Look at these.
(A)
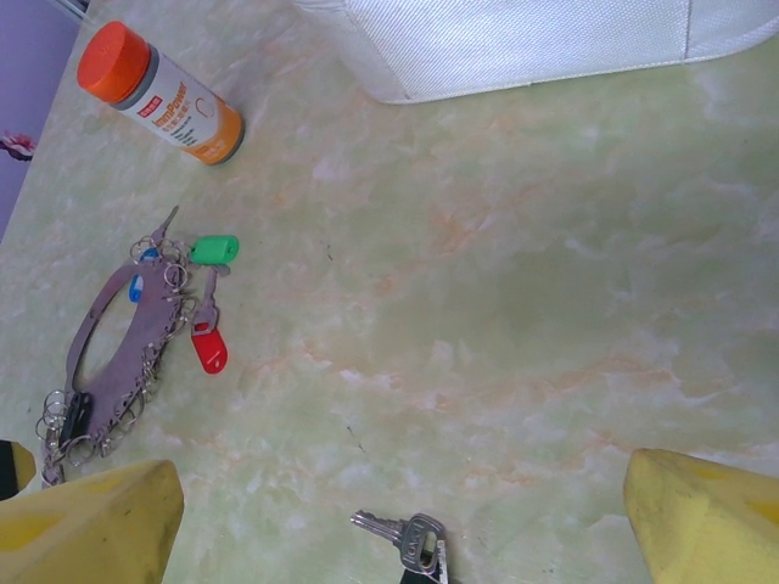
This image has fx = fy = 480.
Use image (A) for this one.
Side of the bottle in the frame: left.
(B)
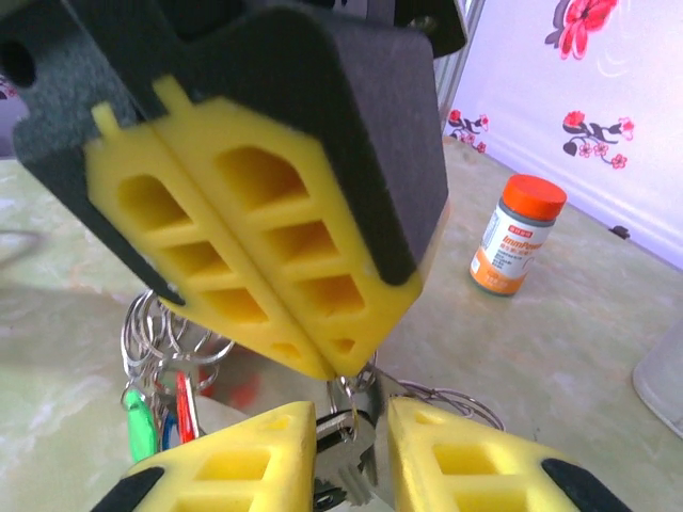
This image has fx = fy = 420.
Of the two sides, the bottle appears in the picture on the right.
